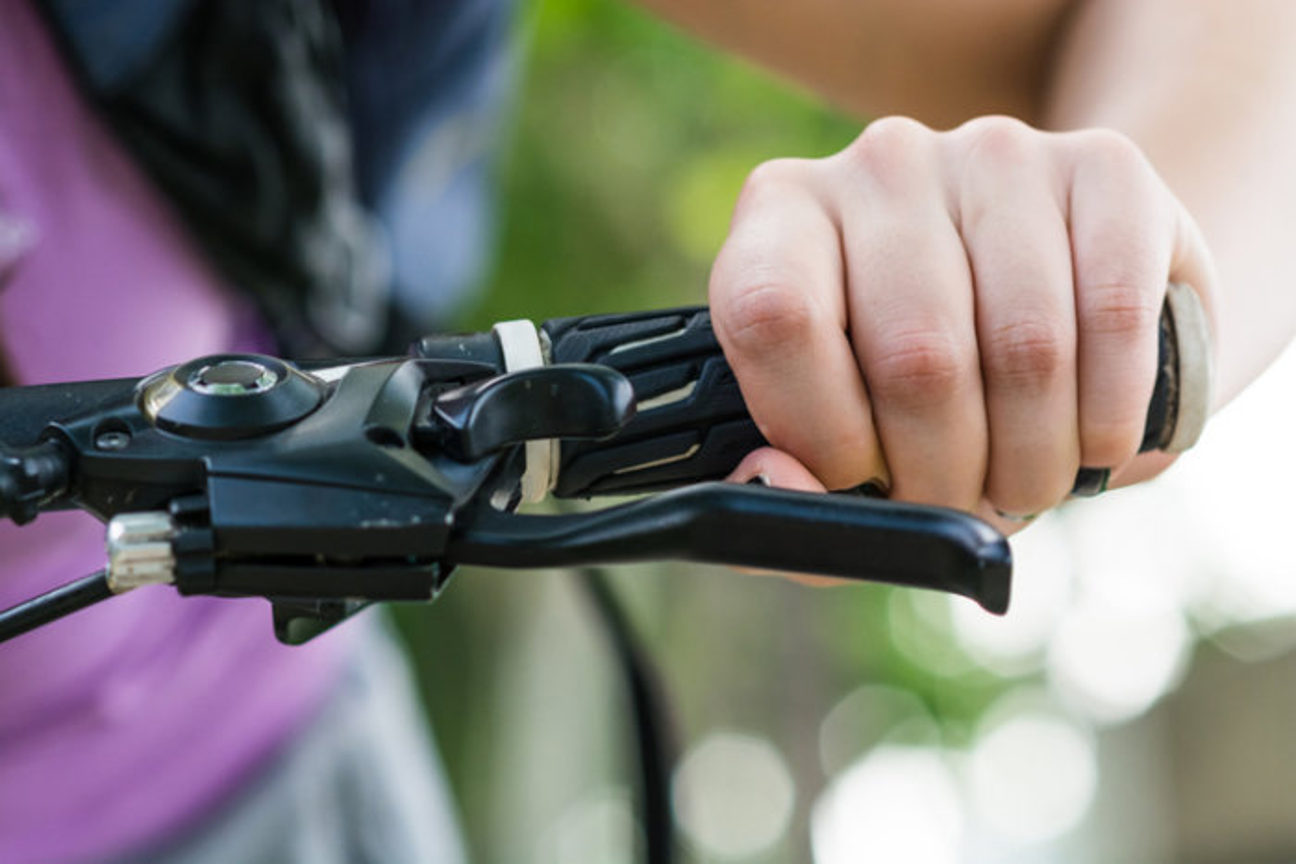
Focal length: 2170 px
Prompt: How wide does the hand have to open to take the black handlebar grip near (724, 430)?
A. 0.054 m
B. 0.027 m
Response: B

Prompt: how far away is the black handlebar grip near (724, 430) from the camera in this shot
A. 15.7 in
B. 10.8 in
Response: A

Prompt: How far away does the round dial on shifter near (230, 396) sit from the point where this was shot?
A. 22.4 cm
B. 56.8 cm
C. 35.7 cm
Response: C

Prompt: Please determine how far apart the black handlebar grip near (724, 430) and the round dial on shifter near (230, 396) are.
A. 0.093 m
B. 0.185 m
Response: A

